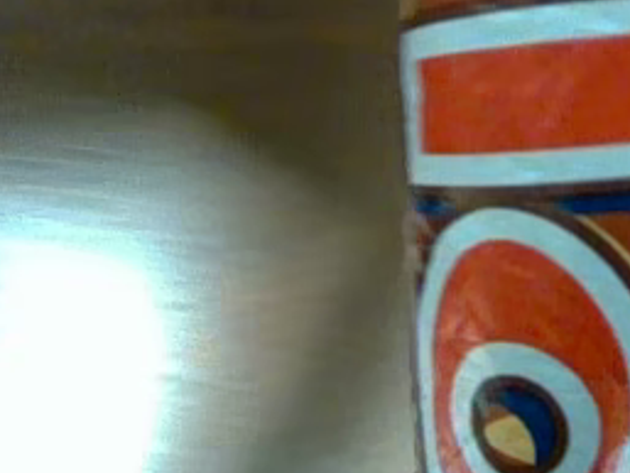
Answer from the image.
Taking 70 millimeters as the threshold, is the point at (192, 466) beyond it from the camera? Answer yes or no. Yes
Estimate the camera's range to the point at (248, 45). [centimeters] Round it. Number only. 11
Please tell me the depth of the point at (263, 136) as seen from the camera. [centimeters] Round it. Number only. 12
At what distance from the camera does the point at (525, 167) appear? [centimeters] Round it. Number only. 7
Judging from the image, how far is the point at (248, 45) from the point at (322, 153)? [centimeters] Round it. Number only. 2
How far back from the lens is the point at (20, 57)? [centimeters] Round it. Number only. 10
